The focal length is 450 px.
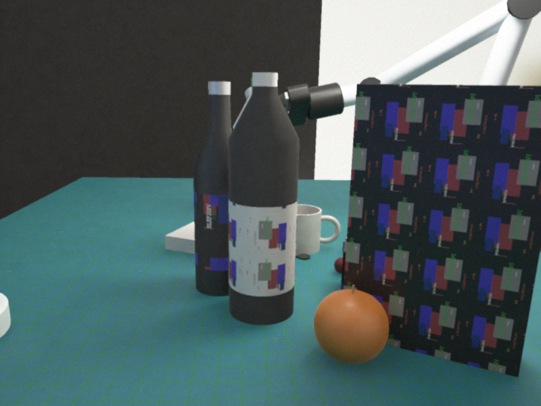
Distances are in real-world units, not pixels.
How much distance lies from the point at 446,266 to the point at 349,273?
0.357 ft

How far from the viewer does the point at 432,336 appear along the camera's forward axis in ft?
1.67

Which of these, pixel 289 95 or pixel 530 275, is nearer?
pixel 530 275

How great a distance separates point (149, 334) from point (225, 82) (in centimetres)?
33.8

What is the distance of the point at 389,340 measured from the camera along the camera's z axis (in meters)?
0.53

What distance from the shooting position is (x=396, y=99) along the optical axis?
0.47 meters

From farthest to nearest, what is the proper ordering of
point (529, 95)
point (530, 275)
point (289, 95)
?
point (289, 95), point (530, 275), point (529, 95)

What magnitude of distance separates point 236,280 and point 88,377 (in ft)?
0.65

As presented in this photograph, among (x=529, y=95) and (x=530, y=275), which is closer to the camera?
(x=529, y=95)

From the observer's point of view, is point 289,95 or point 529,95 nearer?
point 529,95

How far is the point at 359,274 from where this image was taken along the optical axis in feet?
1.74

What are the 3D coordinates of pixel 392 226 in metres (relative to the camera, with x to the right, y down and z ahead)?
(0.136, 0.026, 0.502)

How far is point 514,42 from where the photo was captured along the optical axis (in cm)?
74.5

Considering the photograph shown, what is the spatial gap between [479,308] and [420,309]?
61 mm

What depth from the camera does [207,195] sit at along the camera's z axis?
61.9cm

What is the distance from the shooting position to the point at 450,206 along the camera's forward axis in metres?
0.47

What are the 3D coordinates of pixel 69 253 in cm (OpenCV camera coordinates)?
(-36.2, 9.1, 81.0)

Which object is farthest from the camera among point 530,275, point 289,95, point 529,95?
point 289,95

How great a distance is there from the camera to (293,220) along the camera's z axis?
0.56 m

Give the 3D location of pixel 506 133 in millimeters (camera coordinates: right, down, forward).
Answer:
(228, -67, 435)

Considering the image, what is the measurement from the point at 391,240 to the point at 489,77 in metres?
0.44

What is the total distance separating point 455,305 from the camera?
490 mm

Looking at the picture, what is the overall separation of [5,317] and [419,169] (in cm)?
50.8
